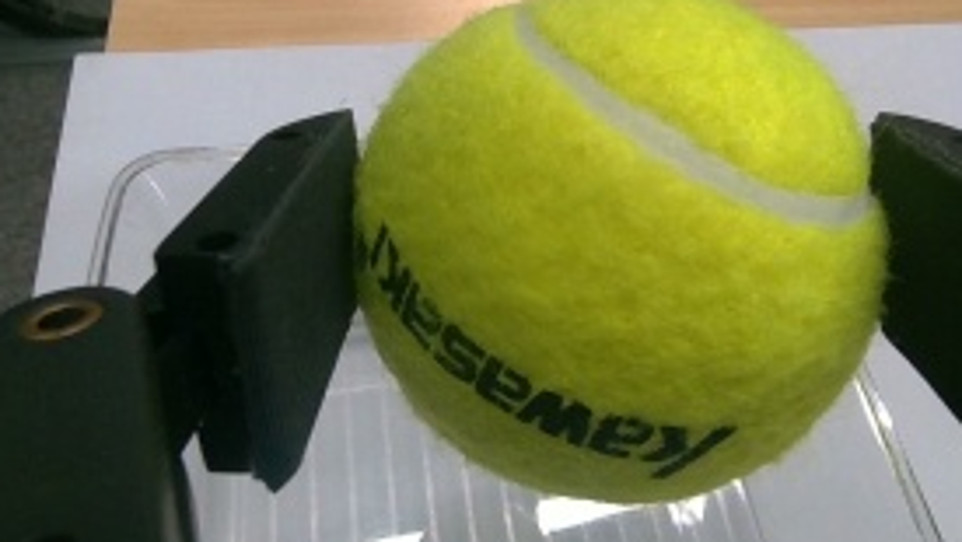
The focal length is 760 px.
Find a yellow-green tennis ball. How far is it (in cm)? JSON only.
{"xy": [620, 232], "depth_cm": 8.1}
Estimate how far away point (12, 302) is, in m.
0.92
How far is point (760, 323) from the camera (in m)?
0.08
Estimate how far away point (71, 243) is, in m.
0.24
